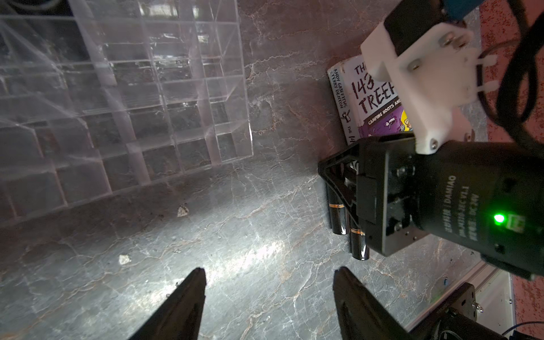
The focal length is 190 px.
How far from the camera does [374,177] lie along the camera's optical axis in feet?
0.367

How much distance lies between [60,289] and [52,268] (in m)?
0.013

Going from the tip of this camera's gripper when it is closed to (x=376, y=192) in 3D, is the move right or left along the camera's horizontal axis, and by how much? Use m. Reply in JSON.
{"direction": "right", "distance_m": 0.062}

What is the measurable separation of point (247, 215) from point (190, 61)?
0.132 m

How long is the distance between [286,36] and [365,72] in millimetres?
93

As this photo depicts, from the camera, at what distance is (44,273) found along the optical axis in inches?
4.72

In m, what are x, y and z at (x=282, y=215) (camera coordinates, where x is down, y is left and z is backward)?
(0.044, -0.013, -0.193)

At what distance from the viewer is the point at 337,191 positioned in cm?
18.2

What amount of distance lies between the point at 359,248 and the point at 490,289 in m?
0.431

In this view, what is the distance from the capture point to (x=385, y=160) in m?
0.104

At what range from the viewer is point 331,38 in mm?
221

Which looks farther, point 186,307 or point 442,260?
point 442,260

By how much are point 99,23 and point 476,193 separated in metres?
0.243

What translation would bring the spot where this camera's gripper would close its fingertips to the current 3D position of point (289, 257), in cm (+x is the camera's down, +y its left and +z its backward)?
(3.5, -2.0, -10.1)

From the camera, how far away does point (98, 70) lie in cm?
13.1

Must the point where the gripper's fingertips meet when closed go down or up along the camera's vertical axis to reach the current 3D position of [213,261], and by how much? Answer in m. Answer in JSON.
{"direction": "down", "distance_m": 0.024}

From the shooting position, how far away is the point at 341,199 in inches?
6.82

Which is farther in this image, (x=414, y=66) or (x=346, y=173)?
(x=346, y=173)

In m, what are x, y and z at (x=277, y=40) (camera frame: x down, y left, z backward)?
(-0.120, -0.008, -0.191)

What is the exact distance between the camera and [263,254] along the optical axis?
0.604ft

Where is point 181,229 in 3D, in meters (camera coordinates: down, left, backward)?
(0.045, 0.071, -0.154)

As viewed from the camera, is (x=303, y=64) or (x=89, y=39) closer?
(x=89, y=39)

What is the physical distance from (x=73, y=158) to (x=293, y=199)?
0.573 feet

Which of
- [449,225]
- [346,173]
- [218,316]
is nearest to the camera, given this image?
[449,225]

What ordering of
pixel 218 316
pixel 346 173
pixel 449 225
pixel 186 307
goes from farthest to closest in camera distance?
pixel 346 173, pixel 218 316, pixel 449 225, pixel 186 307

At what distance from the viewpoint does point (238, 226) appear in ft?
0.569

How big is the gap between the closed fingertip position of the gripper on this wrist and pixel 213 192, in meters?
0.090
